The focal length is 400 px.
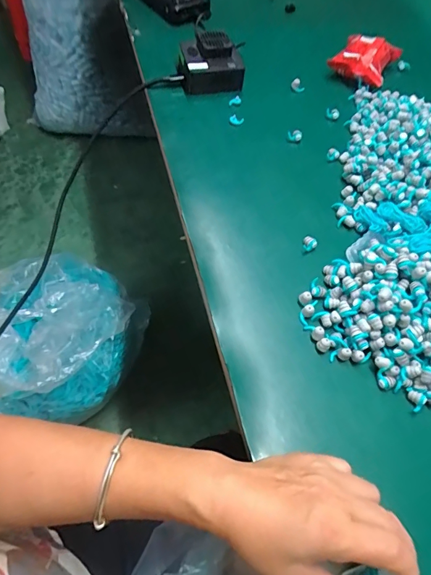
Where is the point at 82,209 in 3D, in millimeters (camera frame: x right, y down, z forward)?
(-473, -275, 1410)

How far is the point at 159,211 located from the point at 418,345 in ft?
3.97

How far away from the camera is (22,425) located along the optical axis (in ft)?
0.98

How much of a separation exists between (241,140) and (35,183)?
1248 millimetres

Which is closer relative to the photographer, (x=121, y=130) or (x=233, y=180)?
(x=233, y=180)

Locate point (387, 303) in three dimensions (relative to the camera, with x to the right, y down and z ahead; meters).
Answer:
(0.151, 0.014, 0.348)

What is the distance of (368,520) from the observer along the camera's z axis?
25.5 cm

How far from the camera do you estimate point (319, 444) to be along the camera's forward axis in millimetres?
325

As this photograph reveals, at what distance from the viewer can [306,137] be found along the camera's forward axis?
524 millimetres

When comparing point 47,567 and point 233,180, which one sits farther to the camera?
point 233,180

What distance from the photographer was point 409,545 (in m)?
0.25

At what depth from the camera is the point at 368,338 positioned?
35.9 centimetres

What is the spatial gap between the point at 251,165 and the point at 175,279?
2.549 feet

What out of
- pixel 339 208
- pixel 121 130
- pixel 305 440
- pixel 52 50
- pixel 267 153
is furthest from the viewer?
pixel 121 130

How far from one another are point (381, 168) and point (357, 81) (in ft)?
0.63

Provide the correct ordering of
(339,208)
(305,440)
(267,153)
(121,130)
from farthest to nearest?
(121,130) → (267,153) → (339,208) → (305,440)

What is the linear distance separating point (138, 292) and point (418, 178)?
0.92 meters

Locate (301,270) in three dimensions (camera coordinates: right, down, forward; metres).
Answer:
(0.090, -0.018, 0.413)

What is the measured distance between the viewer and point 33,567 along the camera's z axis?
320mm

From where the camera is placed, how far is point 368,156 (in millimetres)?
471

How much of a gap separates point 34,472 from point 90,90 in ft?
4.79

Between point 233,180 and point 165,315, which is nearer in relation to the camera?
point 233,180

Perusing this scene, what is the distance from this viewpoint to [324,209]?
1.504 feet
